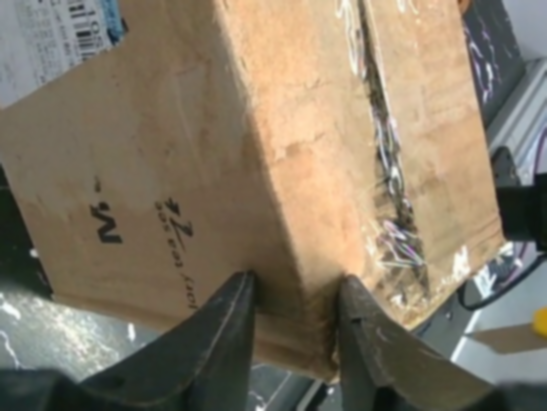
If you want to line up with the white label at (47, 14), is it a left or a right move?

left

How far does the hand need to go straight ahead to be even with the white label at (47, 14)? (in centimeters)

7.6 centimetres

